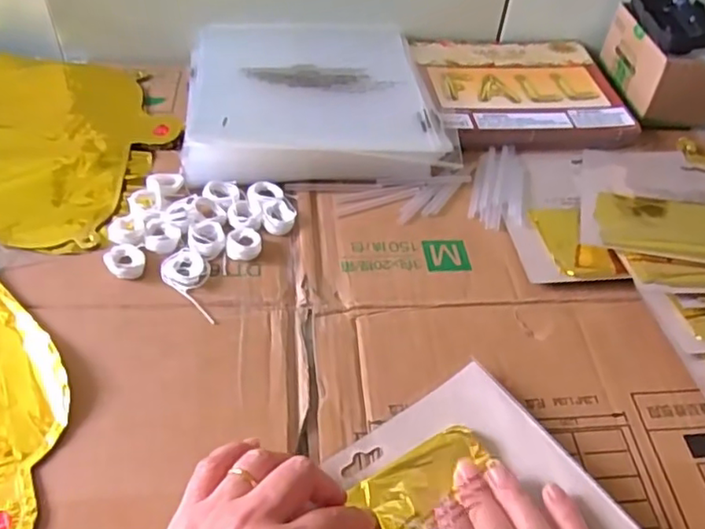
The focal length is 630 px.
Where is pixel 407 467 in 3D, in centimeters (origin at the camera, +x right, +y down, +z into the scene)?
(3.2, 11.7, 36.2)

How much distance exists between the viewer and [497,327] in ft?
1.434

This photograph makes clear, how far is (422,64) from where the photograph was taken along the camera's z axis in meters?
0.643

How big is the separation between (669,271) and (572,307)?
0.071 meters

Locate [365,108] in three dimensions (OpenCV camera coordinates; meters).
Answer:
(0.012, -0.142, 0.572)

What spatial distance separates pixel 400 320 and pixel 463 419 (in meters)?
0.085

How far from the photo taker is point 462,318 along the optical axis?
44.0cm

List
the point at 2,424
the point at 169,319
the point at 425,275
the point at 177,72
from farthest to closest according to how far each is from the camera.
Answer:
the point at 177,72 > the point at 425,275 > the point at 169,319 > the point at 2,424

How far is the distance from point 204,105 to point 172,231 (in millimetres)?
146

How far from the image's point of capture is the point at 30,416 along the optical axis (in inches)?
14.23

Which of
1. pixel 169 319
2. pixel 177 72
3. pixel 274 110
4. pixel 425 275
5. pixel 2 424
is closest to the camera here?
pixel 2 424

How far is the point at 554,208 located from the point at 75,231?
14.94 inches

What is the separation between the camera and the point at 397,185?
532 mm

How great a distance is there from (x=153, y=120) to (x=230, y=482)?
384mm

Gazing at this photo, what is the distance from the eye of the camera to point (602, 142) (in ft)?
1.927

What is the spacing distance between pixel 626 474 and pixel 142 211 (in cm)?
38.3

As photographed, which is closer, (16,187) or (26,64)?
(16,187)

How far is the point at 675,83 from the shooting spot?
1.923ft

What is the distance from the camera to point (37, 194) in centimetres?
49.2

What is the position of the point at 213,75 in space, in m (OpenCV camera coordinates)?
(-0.132, -0.179, 0.597)

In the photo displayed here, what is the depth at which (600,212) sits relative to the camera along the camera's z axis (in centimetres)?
49.8

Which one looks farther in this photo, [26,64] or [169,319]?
[26,64]

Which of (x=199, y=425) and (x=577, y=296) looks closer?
(x=199, y=425)
